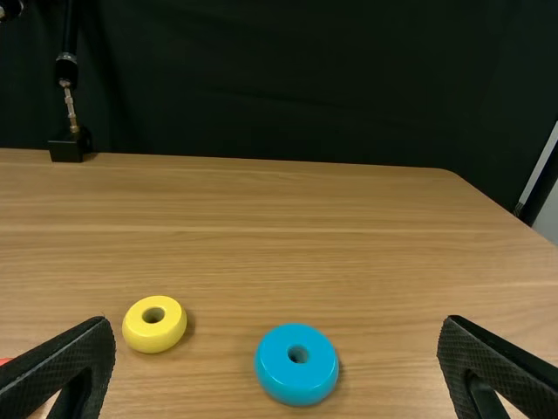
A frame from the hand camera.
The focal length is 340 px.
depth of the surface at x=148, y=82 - 24.3 inches.
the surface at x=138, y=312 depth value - 10.6 inches.
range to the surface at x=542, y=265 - 16.5 inches.
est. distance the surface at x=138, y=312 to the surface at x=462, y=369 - 9.7 inches.
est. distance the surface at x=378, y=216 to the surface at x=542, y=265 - 8.2 inches.
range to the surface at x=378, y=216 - 19.2 inches.
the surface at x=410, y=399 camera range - 9.8 inches.
